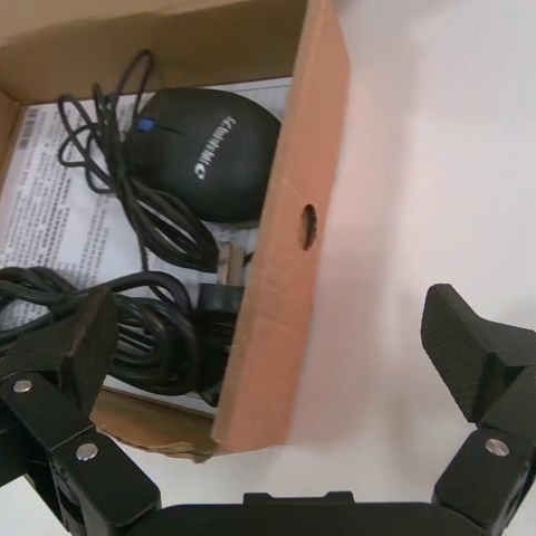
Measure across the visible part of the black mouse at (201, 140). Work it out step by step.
Actual span ~ 5.6 cm
Endpoints: (187, 206), (213, 89)
Apparent span = sqrt((213 - 187)**2 + (206 - 89)**2) = 120 px
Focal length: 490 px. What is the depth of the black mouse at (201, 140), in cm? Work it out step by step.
Distance = focal length * actual span / apparent span = 490 * 5.6 / 120 = 22.9 cm
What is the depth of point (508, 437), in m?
0.08
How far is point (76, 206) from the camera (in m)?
0.29
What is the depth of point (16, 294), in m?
0.26
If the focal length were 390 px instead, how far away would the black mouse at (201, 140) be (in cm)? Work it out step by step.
Distance = focal length * actual span / apparent span = 390 * 5.6 / 120 = 18.2 cm
